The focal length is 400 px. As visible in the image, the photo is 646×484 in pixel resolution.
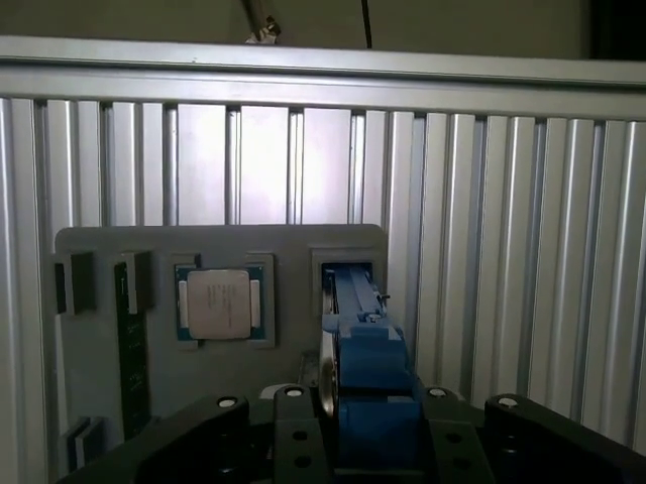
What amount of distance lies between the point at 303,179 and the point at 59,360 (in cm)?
19.4

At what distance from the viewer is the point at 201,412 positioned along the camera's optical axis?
0.099 metres

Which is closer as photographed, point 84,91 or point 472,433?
point 472,433

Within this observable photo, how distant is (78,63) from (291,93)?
0.415ft

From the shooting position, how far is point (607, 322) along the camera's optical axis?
26.4 cm

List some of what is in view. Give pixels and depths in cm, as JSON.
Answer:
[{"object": "square chip", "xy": [220, 304], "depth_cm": 23.3}]

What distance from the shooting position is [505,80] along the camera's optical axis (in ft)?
0.811

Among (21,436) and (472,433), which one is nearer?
(472,433)

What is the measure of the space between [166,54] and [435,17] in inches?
35.73

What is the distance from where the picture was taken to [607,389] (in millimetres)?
268

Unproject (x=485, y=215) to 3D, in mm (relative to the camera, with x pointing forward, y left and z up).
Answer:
(254, -103, 20)

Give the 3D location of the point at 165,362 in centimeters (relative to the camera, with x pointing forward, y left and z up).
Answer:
(24.8, 9.9, -7.2)

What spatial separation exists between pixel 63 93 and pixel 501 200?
276 millimetres

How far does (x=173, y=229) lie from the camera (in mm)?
238

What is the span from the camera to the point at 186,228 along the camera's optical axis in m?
0.238

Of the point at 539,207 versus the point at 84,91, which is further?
the point at 539,207

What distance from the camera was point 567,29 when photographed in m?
0.962

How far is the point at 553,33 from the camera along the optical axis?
3.151ft
